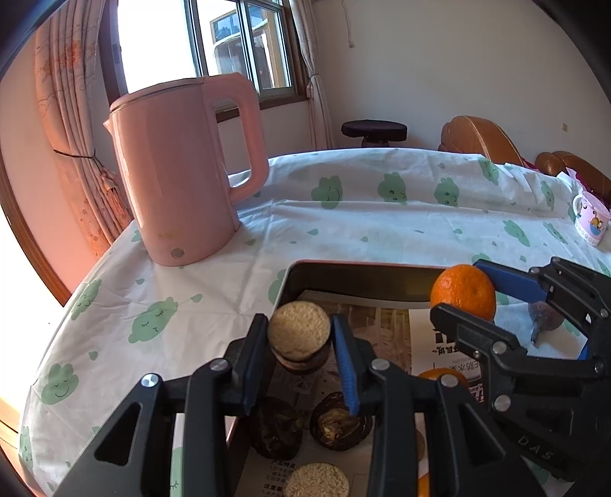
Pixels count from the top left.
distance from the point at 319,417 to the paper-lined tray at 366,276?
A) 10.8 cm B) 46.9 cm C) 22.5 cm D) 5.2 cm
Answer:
A
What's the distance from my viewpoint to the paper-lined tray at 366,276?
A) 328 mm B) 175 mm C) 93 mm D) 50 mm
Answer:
B
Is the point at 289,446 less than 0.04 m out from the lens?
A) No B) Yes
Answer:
A
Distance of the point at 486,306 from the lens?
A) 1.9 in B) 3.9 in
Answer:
B
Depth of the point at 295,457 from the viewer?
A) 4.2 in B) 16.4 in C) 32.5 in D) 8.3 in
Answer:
A
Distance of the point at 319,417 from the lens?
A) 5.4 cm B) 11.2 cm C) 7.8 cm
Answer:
B
